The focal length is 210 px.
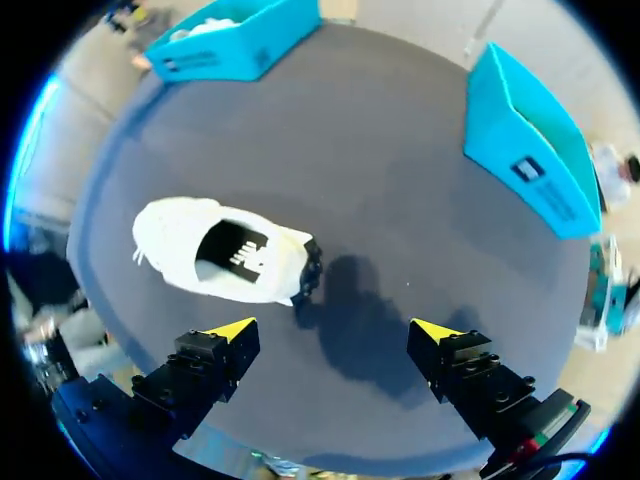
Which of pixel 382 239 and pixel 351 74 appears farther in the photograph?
pixel 351 74

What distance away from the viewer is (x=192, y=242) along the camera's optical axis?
0.509ft

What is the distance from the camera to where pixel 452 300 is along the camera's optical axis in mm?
267

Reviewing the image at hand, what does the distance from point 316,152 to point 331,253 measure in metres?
0.147

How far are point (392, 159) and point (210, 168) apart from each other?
28.4cm

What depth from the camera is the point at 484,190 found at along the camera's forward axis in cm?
28.6

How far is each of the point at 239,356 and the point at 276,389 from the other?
0.751 ft

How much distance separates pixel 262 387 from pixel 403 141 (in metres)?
0.434

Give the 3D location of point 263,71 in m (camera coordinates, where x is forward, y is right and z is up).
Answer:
(0.293, -0.141, 0.347)

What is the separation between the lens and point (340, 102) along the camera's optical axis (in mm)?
294

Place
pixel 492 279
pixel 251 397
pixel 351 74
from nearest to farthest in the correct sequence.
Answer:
pixel 251 397
pixel 492 279
pixel 351 74

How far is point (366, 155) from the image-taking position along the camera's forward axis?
0.285 m

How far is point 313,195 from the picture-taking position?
27.7cm

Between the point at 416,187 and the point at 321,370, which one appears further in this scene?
the point at 416,187

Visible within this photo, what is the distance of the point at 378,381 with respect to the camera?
254 millimetres

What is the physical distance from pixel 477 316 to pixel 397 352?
144mm

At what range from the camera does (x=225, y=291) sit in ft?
0.563

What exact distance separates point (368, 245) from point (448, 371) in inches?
8.43

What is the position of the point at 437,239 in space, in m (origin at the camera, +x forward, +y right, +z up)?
(0.275, 0.147, 0.009)

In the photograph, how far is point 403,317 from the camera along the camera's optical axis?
0.866 ft

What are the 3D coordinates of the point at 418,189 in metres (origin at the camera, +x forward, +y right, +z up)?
(0.282, 0.122, 0.082)

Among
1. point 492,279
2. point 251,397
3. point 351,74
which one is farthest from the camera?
point 351,74

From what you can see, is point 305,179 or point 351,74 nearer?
point 305,179
